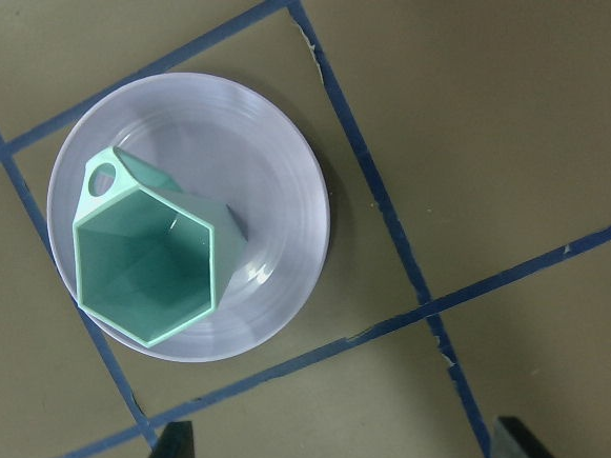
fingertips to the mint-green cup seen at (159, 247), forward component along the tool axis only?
0.193 m along the approach axis.
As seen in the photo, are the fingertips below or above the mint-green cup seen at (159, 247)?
In the photo, the fingertips are below the mint-green cup seen at (159, 247).
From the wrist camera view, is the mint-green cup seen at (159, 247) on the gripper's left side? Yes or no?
yes
